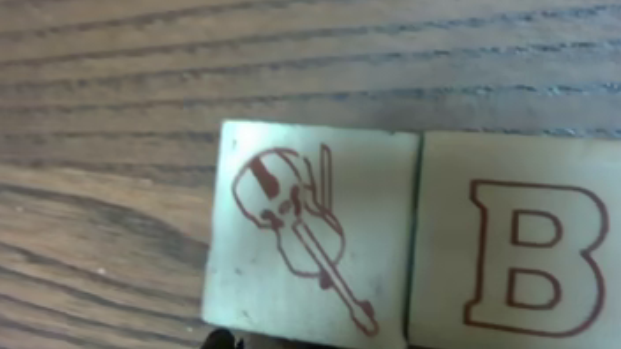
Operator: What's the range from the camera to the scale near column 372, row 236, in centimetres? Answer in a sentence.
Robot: This photo doesn't show any scale.
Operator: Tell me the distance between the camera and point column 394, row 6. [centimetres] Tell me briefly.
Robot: About 11.1 cm.
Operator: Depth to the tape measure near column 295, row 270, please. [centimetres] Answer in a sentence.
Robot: I can't spot any tape measure.
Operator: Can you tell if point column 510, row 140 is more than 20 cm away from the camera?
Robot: no
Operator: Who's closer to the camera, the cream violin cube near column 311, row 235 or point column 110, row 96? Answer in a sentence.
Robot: The cream violin cube near column 311, row 235 is nearer.
